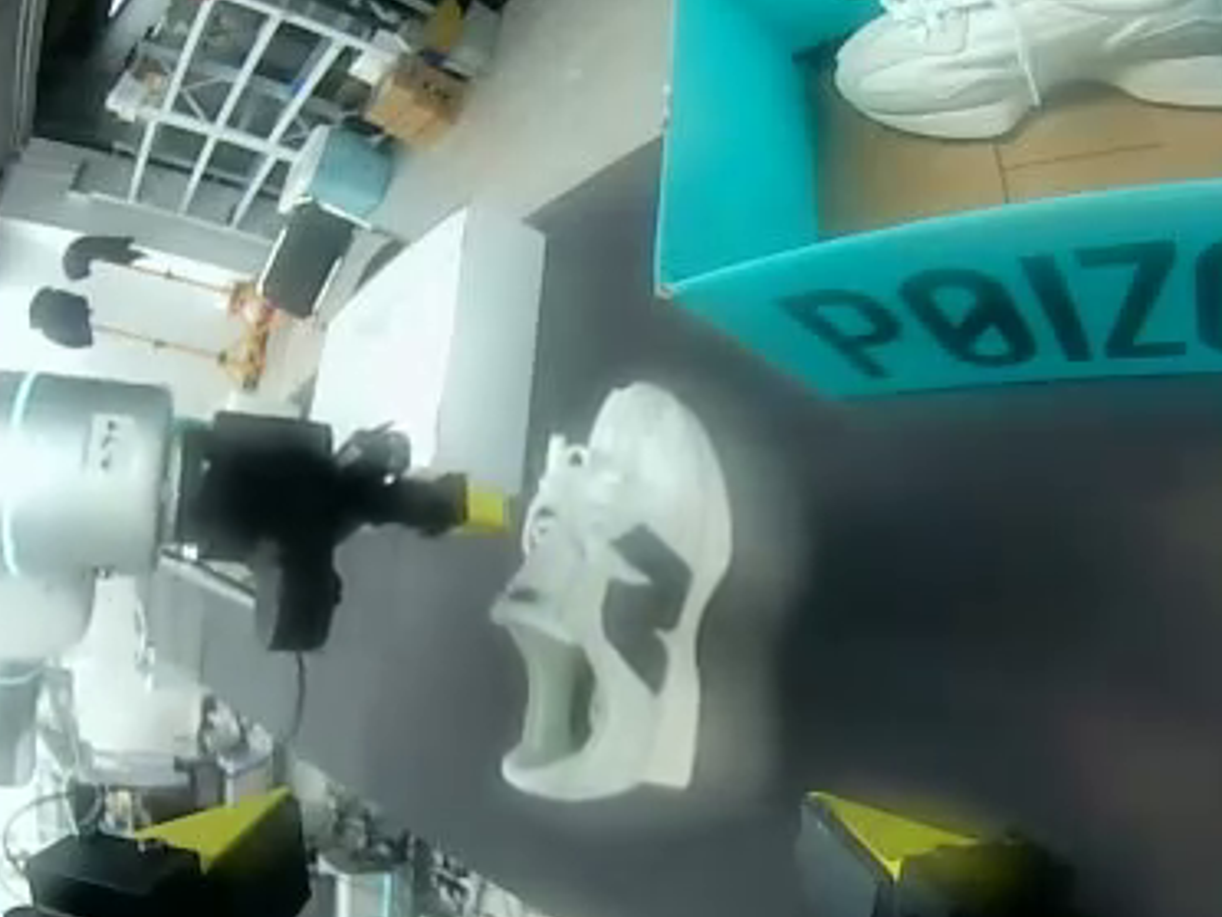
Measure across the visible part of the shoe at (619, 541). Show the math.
Physical size ≈ 28.4 cm
Endpoints: (574, 799), (647, 384)
Size in pixels = √((647 - 574)² + (799 - 384)²) = 421 px
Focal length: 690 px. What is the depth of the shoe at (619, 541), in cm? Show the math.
Distance = focal length × physical size / size in pixels = 690 × 28.4 / 421 = 46.5 cm
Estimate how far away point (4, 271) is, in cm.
331.9
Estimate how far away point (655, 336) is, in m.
0.539
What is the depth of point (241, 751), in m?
3.258
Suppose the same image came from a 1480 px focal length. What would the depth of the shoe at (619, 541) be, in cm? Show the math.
Distance = focal length × physical size / size in pixels = 1480 × 28.4 / 421 = 99.8 cm
